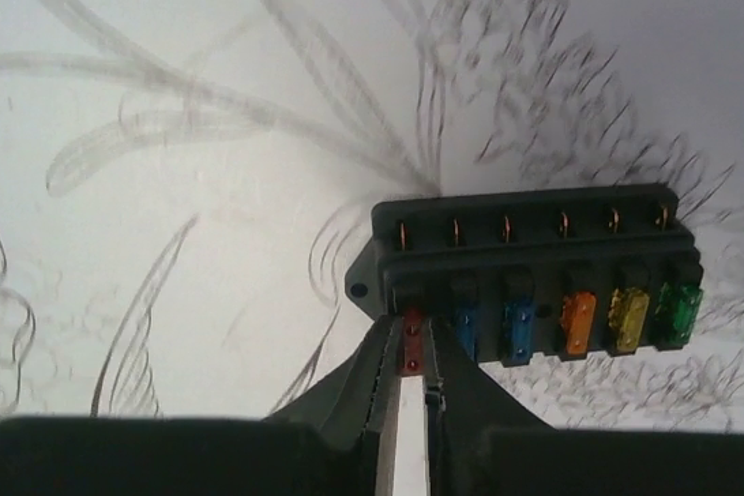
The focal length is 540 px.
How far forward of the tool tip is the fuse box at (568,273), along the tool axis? 1.1 centimetres more.
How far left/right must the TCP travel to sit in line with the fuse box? For the fuse box: 4.8 centimetres right.
